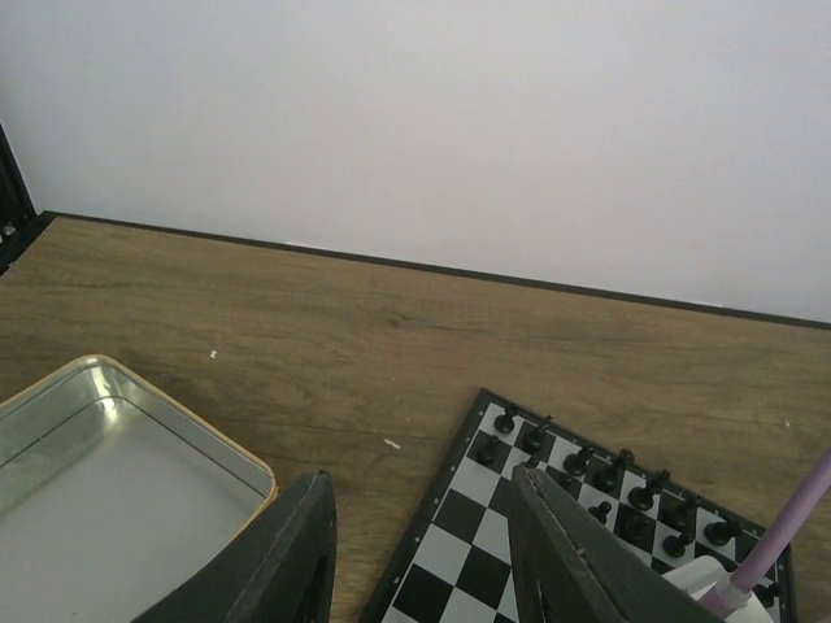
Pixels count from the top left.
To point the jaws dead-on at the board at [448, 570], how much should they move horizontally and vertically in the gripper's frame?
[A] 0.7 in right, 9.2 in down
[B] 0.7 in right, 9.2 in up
[A] 0.7 in right, 9.2 in down
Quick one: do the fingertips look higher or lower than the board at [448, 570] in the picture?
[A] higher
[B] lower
[A] higher
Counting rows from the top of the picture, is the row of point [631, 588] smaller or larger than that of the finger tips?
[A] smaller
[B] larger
[B] larger
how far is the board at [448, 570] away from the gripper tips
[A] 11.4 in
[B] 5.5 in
[A] 11.4 in
